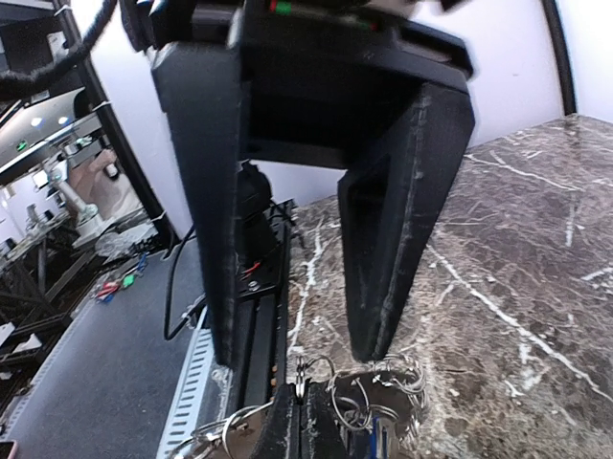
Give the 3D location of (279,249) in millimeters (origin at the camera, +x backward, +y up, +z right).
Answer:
(-492, -28, -27)

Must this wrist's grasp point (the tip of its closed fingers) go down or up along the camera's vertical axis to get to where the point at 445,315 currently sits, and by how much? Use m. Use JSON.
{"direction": "down", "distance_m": 0.026}

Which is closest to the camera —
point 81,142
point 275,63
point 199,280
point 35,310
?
point 275,63

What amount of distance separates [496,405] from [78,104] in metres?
0.983

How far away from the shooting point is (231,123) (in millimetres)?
73

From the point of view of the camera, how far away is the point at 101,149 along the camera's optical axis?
72.1cm

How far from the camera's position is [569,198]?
1.069ft

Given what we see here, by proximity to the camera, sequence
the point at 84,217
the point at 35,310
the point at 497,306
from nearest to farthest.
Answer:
the point at 497,306, the point at 84,217, the point at 35,310

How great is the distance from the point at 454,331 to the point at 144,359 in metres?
0.370

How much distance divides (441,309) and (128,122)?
2.185 ft

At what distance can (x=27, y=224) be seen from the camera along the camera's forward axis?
2.792 meters

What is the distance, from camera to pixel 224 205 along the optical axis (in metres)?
0.077

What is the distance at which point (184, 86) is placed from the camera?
2.79 inches

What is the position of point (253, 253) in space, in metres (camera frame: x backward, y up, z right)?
(-0.479, -0.035, -0.064)

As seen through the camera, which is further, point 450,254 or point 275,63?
point 450,254

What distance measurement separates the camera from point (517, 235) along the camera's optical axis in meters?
0.318

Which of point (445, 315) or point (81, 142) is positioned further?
point (81, 142)

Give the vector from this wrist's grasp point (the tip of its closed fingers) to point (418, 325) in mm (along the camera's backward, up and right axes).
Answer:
(-185, -35, 110)

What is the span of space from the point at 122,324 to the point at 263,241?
0.282 metres

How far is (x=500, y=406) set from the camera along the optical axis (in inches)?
6.96

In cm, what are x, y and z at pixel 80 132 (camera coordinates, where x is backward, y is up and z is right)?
(-70.4, 25.6, -56.5)

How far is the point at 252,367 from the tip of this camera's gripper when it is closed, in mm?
236

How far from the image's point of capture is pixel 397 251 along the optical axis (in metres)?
0.082

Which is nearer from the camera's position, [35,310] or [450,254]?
[450,254]

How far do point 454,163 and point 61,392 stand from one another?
0.550m

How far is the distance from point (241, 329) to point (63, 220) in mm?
3794

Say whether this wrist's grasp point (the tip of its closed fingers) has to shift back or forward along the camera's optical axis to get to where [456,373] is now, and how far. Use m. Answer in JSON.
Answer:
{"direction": "forward", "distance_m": 0.125}
